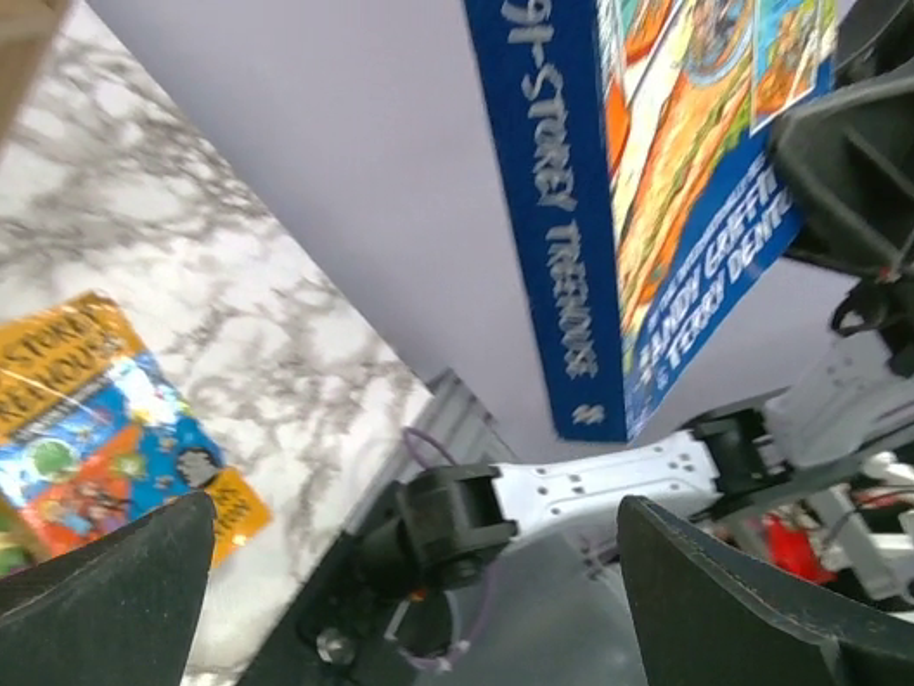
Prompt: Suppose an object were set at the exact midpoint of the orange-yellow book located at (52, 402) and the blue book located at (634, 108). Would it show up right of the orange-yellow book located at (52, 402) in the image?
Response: yes

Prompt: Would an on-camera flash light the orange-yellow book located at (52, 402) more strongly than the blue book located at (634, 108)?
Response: no

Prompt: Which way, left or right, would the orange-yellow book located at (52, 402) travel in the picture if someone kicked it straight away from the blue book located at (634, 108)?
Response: left

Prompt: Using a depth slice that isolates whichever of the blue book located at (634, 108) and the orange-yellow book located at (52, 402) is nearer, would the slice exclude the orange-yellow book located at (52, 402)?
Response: yes

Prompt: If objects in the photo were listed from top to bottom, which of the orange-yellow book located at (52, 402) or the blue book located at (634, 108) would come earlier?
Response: the blue book

